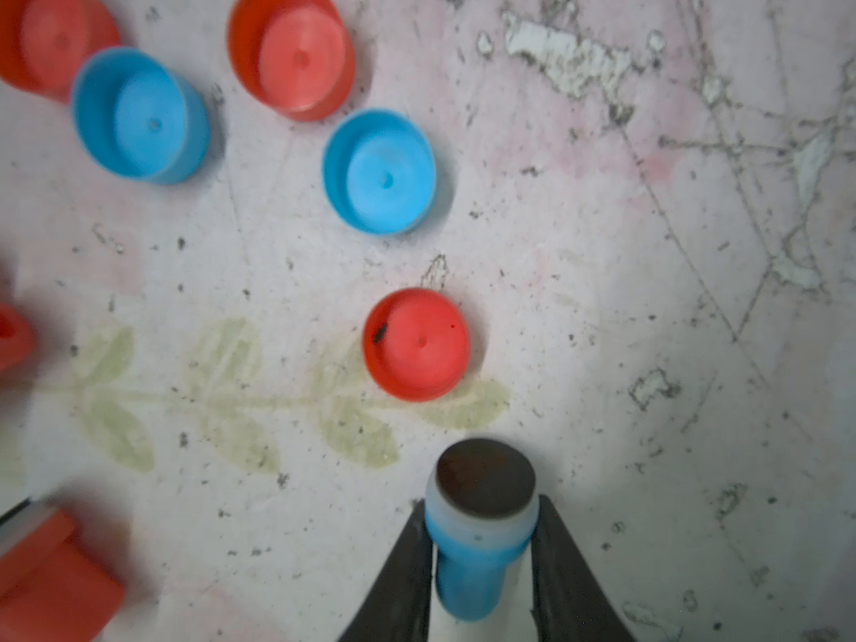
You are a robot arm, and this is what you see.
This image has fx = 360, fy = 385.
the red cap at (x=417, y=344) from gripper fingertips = 4.6 centimetres.
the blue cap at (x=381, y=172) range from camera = 8.8 centimetres.
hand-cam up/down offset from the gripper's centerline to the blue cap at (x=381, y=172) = 7.8 centimetres up.
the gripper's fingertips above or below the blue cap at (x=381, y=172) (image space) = Below.
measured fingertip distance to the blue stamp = 2.2 centimetres.
